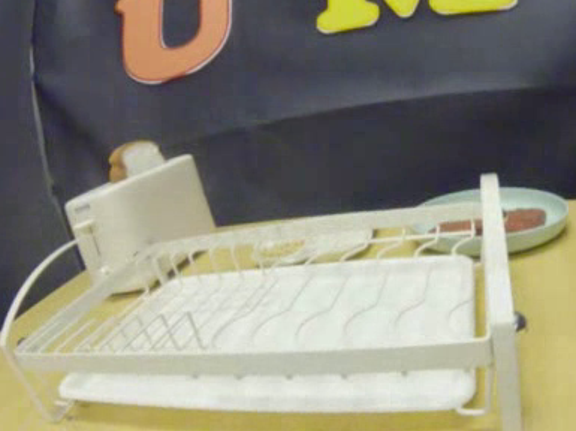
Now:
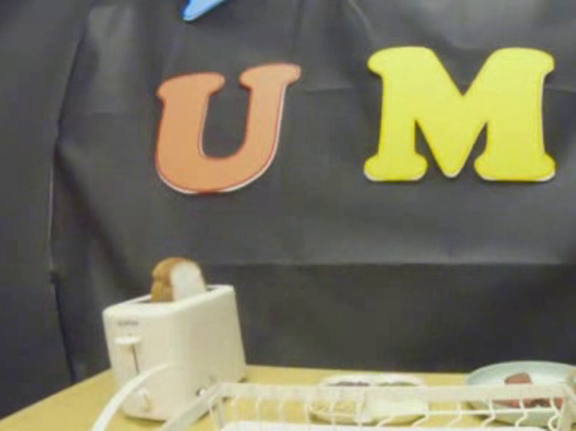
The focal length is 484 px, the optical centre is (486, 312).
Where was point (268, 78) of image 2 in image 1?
out of view
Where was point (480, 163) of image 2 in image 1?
[435, 0]
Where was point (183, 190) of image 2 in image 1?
[151, 82]
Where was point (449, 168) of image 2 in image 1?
[402, 9]
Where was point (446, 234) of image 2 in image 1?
[407, 71]
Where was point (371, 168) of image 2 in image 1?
[323, 22]
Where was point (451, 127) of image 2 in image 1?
out of view
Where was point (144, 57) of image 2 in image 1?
out of view
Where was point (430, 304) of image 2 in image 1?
[398, 146]
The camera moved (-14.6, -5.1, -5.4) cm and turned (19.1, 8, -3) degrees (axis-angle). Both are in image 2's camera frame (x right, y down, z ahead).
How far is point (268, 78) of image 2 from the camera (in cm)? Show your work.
Same point in image 1: out of view, so can't triangulate
Depth ≈ 73.4 cm
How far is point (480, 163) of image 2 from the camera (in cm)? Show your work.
Same point in image 1: (435, 0)
Lens distortion: too large to triangulate
Depth ≈ 80.7 cm
